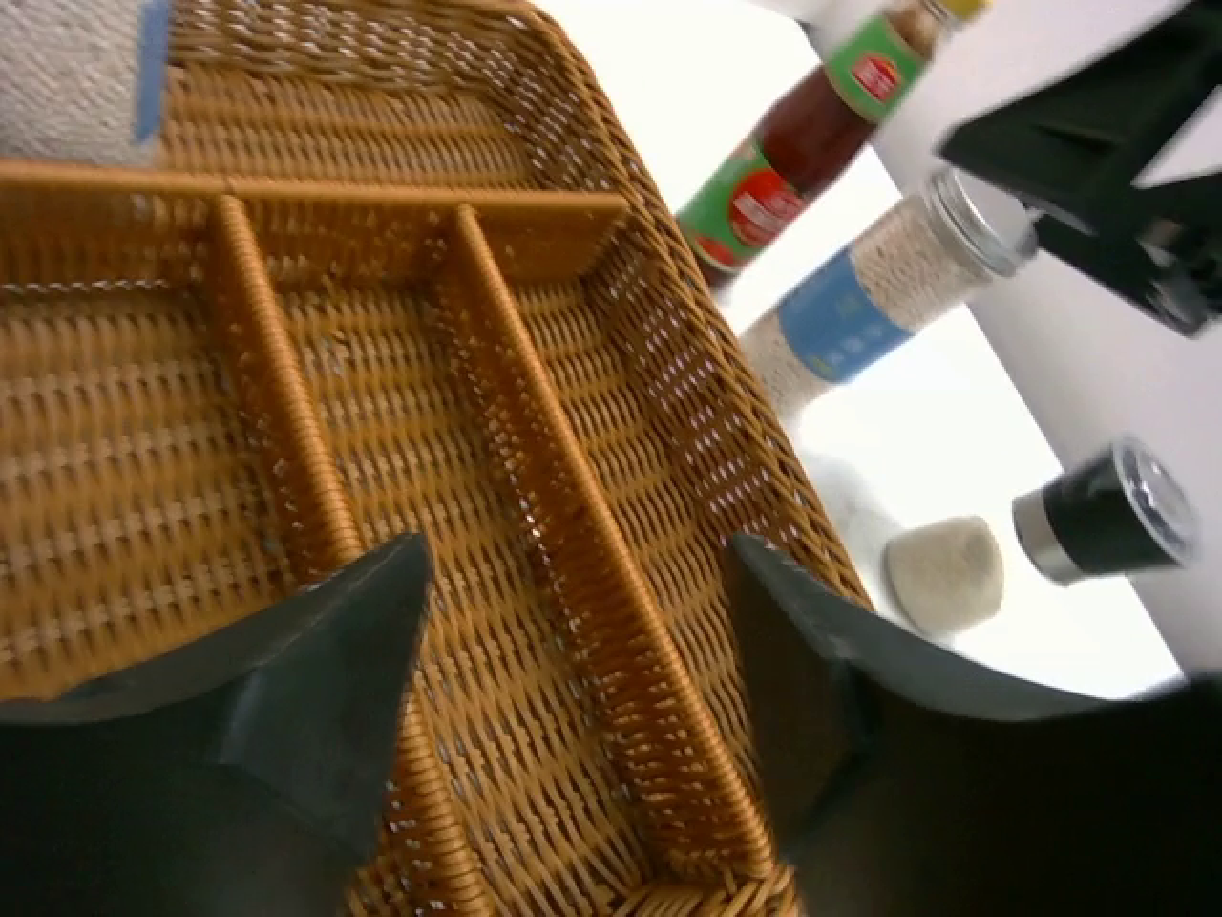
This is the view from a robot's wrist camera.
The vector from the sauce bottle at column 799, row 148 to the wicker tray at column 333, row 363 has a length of 9.6 inches.
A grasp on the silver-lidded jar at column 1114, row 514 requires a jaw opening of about 2.0 inches.
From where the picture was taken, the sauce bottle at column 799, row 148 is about 14.2 inches away.
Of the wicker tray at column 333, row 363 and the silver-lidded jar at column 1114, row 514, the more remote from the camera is the silver-lidded jar.
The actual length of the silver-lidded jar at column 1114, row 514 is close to 2.8 inches.
